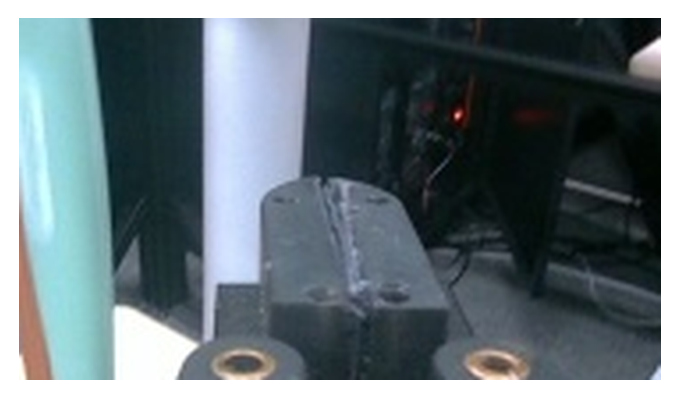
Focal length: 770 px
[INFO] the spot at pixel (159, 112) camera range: 1.5 metres
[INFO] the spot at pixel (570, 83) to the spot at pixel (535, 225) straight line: 0.9 metres
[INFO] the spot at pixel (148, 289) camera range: 1.7 metres
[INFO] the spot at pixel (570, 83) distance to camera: 1.0 metres
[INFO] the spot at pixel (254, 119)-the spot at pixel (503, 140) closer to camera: the spot at pixel (254, 119)
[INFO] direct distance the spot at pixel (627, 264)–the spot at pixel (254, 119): 2.0 metres
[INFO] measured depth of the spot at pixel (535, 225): 1.9 metres
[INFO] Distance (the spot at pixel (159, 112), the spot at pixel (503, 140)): 0.9 metres
